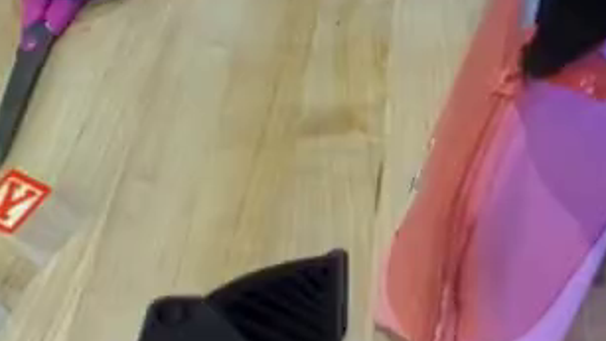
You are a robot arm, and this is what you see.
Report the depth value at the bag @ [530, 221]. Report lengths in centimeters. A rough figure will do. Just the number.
25
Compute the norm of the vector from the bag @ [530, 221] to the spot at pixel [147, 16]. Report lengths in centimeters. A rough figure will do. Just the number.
30
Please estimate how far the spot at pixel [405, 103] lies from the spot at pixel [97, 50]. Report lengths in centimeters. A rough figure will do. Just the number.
20
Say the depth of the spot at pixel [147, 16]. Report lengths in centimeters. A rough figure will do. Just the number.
47
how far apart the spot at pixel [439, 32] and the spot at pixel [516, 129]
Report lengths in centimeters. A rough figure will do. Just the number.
19
